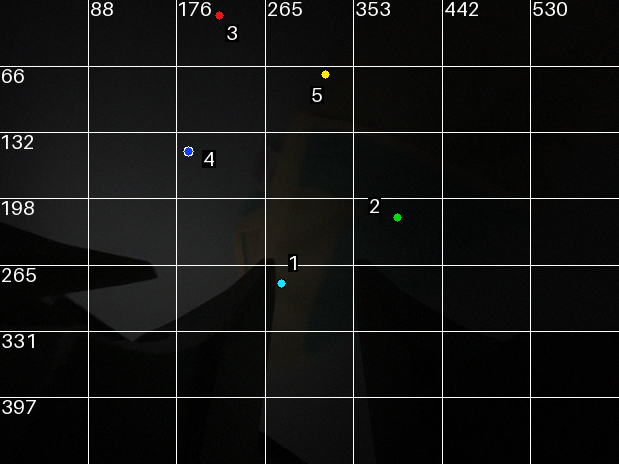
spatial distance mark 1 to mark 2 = 10.2 centimetres
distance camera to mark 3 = 26.4 centimetres
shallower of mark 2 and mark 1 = mark 2
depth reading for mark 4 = 30.1 centimetres
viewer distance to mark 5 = 23.9 centimetres
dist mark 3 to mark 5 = 9.4 centimetres
